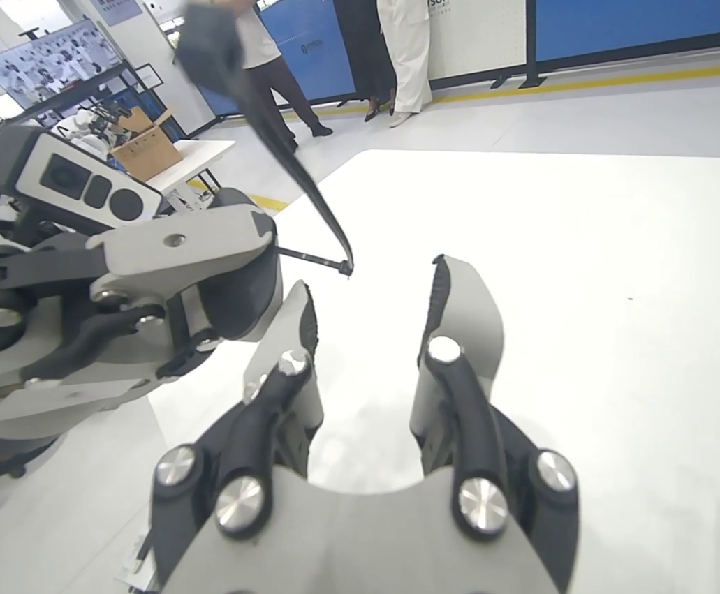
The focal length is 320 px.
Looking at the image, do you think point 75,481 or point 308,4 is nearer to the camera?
point 75,481

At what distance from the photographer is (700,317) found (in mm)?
207

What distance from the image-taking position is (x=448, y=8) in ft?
6.37

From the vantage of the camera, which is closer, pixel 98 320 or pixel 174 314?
pixel 98 320

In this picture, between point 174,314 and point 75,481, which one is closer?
point 174,314

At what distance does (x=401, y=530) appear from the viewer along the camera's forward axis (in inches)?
2.21

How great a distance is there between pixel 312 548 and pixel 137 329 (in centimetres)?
9.0

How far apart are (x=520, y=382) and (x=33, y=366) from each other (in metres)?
0.27

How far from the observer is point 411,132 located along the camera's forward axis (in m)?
2.12

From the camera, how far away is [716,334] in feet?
0.65

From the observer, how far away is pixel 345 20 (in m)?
2.20

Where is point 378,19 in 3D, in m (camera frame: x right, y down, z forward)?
(0.143, -1.976, 2.105)

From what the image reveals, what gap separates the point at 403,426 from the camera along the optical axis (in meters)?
0.26

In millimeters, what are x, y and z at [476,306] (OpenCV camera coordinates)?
(36, 3, 92)

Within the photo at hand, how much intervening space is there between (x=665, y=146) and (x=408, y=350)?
1634 millimetres

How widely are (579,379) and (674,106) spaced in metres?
1.89

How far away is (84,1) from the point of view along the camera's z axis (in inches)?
127.14
